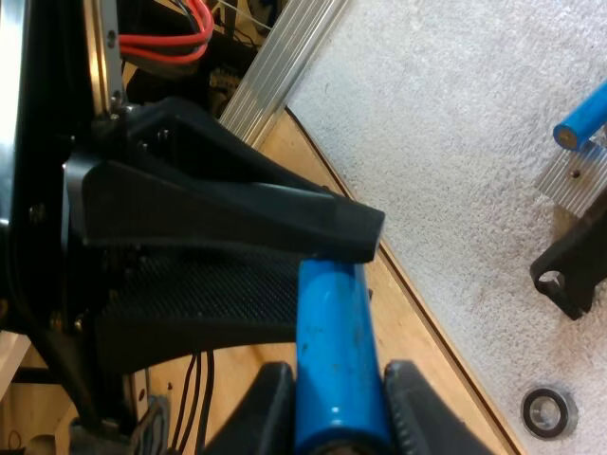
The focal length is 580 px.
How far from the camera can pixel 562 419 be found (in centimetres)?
33.9

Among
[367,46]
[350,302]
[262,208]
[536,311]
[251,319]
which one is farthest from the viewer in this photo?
[367,46]

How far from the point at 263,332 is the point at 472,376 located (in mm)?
267

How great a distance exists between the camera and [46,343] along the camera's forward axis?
0.162 meters

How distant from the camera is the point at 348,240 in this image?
14.5 centimetres

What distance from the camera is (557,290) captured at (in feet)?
1.103

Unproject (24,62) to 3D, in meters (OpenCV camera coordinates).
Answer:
(-0.068, -0.041, 0.138)

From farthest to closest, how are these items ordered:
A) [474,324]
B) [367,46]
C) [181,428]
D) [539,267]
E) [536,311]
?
[181,428]
[367,46]
[474,324]
[536,311]
[539,267]

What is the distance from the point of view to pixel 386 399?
0.108 meters

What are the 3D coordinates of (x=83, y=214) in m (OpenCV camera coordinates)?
(-0.056, -0.006, 0.144)

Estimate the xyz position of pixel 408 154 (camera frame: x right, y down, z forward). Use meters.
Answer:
(0.080, -0.068, 0.476)

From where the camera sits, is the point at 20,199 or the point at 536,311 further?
the point at 536,311

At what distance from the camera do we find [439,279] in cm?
42.9

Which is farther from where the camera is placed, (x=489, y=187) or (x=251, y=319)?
(x=489, y=187)

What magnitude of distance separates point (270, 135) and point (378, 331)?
0.896 ft

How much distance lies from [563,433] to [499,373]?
5.3 centimetres

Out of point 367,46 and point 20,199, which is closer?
point 20,199

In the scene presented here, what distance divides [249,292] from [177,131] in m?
0.055

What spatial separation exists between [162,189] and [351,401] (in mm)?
72

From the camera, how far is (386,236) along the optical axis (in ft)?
1.566

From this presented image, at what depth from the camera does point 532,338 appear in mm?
366

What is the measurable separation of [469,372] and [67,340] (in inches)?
11.70

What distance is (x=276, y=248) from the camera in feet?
0.482
